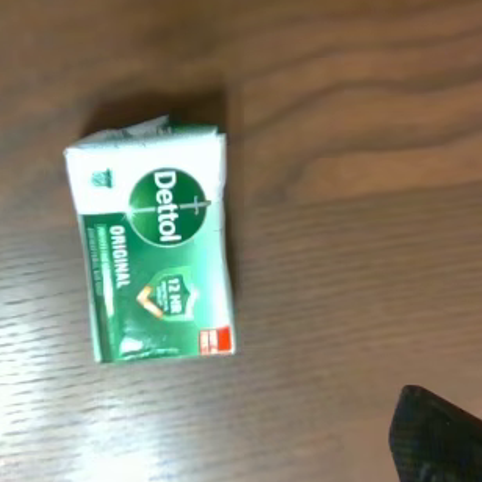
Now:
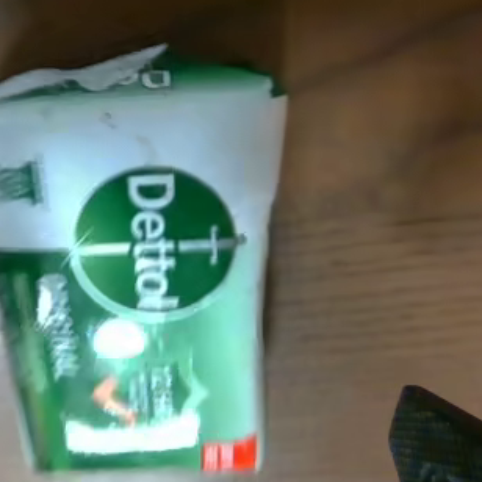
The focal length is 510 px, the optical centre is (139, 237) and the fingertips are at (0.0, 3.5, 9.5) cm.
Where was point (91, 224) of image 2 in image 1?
[136, 197]
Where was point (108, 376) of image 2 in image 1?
[145, 286]
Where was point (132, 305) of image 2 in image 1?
[157, 240]
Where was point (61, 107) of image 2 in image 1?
[122, 143]
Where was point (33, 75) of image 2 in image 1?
[104, 131]
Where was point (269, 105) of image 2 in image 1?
[217, 139]
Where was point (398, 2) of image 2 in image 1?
[281, 93]
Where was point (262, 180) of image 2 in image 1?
[217, 174]
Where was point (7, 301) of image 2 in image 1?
[92, 244]
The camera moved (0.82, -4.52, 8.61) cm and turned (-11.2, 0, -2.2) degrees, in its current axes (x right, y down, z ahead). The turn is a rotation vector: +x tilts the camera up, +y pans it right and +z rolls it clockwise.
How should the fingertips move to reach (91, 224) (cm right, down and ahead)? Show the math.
Match in image 1: (136, 197)
Lens distortion: small
Corrected for the turn = (136, 197) rotated by (11.2, 0, 2.2) degrees = (139, 94)
Disparity in y = 94 − 224 = -130 px
Pixels from centre = 94 − 237 = -143 px
Depth = (focal length × move down − pixels from centre × move ahead) / disparity = (510 × (-4.52) − (-143) × 8.61) / (-130) = (-2305.2 − (-1231.23)) / (-130) = -1073.97 / (-130) = 8.3 cm
Right of the camera = (x − centre x) × depth / focal length = (91 − 139) × 8.3 / 510 = -0.8 cm
Down from the camera = (y − centre y) × depth / focal length = (224 − 237) × 8.3 / 510 = -0.2 cm
Offset = (right, down, depth) − fingertips = (-0.8, -0.2, 8.3) − (0.0, 3.5, 9.5) = (-0.8, -3.7, -1.2) cm
Between the fingers? no
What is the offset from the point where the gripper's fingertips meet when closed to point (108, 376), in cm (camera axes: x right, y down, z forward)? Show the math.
Match in image 1: (145, 286)
Lens distortion: small
Corrected for the turn = (145, 286) rotated by (11.2, 0, 2.2) degrees = (145, 186)
Disparity in y = 186 − 376 = -190 px
Pixels from centre = 186 − 237 = -51 px
Depth = (focal length × move down − pixels from centre × move ahead) / disparity = (510 × (-4.52) − (-51) × 8.61) / (-190) = (-2305.2 − (-439.11)) / (-190) = -1866.09 / (-190) = 9.8 cm
Right of the camera = (x − centre x) × depth / focal length = (108 − 139) × 9.8 / 510 = -0.6 cm
Down from the camera = (y − centre y) × depth / focal length = (376 − 237) × 9.8 / 510 = 2.7 cm
Offset = (right, down, depth) − fingertips = (-0.6, 2.7, 9.8) − (0.0, 3.5, 9.5) = (-0.6, -0.8, 0.3) cm
Between the fingers? maybe
